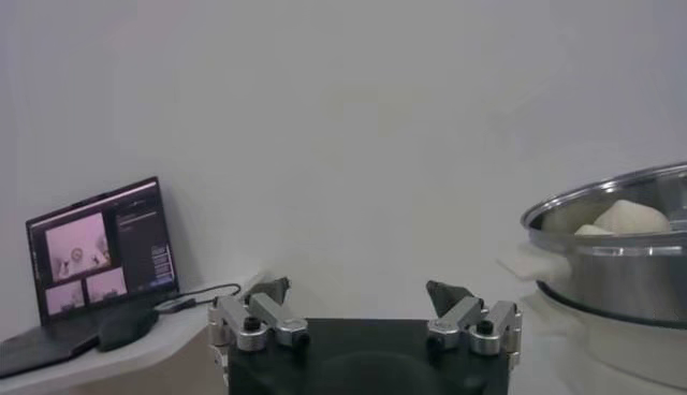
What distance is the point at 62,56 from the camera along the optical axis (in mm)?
812

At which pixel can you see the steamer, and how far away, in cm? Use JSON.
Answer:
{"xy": [617, 268], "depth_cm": 28.1}

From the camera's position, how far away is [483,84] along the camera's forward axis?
654mm

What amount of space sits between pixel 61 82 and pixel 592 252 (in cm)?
106.6

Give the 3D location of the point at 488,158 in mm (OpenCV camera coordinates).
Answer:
(270, -76, 662)

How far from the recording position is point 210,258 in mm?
783

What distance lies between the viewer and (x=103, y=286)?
30.45 inches

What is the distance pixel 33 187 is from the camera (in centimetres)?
85.4

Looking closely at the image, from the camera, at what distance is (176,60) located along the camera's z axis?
0.763 metres

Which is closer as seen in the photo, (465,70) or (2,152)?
(465,70)

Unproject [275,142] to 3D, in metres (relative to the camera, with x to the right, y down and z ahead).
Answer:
(-0.146, -0.118, 0.736)

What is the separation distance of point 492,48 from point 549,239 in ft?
1.459

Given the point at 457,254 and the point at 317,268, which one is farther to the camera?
the point at 317,268

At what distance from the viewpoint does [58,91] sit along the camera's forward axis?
0.821m

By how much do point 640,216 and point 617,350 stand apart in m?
0.185

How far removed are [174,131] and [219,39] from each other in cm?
22.2

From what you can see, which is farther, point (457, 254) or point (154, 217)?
point (154, 217)

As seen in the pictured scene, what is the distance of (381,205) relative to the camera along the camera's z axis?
70.6 centimetres
